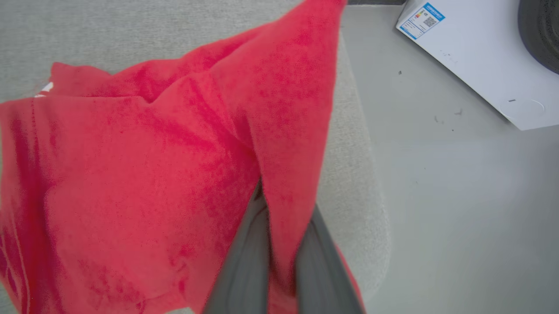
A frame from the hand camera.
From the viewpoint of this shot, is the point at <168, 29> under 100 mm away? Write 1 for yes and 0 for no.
0

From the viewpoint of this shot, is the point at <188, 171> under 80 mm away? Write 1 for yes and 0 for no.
0

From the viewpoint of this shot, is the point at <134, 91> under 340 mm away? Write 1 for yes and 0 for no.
1

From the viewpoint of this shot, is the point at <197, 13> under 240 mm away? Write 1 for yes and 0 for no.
1

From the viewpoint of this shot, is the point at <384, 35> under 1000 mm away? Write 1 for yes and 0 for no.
1

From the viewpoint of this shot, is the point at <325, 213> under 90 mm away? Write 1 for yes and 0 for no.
0

